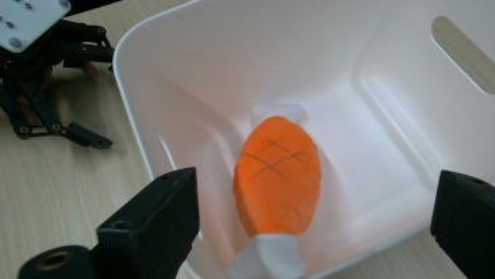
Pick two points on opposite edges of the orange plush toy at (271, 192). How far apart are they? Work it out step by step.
Real span ≈ 6.5 cm
Edge pixels: (234, 191), (318, 195)
Span in pixels = sqrt((318 - 234)^2 + (195 - 191)^2) = 84 px
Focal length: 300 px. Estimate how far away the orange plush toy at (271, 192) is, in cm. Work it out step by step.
Depth = focal length * real span / span in pixels = 300 * 6.5 / 84 = 23.2 cm
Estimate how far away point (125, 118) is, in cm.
32.7
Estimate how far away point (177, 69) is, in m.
0.225
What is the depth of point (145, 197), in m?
0.076
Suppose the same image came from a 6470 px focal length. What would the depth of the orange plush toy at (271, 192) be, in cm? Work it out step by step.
Depth = focal length * real span / span in pixels = 6470 * 6.5 / 84 = 500.7 cm
